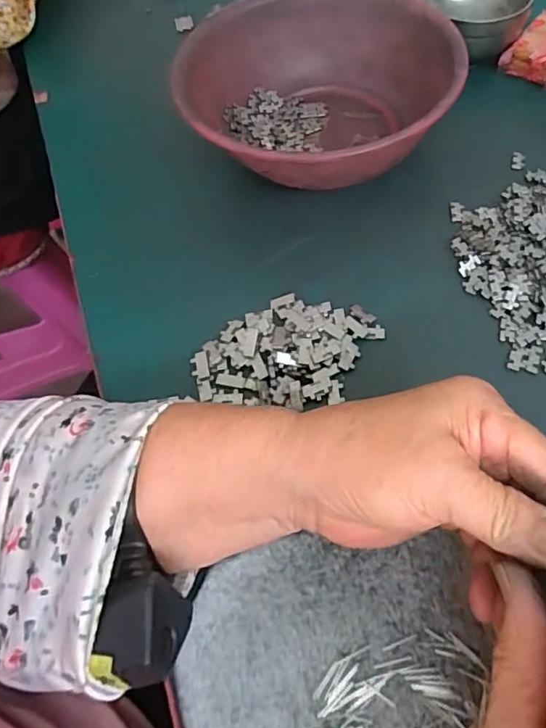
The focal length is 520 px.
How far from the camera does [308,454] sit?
0.745 ft

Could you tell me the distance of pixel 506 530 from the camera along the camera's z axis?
20.3 cm

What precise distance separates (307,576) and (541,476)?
126 mm

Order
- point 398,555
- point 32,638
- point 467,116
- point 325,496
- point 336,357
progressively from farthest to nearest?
1. point 467,116
2. point 336,357
3. point 398,555
4. point 32,638
5. point 325,496

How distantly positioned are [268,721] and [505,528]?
0.135 m

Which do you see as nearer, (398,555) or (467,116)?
(398,555)

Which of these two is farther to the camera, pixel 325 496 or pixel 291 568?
pixel 291 568

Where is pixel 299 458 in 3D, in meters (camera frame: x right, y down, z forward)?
(0.014, 0.035, 0.230)

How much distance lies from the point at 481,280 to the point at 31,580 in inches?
11.01

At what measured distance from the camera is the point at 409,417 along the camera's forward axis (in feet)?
0.713

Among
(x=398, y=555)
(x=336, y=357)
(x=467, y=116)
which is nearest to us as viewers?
(x=398, y=555)

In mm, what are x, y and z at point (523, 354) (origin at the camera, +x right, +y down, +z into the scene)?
(156, -7, 310)

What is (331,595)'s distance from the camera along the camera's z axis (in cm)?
27.9

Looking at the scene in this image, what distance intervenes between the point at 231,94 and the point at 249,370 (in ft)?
0.794

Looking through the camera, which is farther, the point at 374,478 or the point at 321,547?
the point at 321,547

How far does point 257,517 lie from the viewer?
0.836ft

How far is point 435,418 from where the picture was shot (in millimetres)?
216

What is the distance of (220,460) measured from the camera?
24.7 cm

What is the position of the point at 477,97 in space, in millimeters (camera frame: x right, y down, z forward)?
(186, -242, 412)

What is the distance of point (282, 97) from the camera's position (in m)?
0.439

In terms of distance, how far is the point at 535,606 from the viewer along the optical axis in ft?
0.644

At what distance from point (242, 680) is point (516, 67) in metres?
0.484

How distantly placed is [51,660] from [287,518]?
9.8 cm
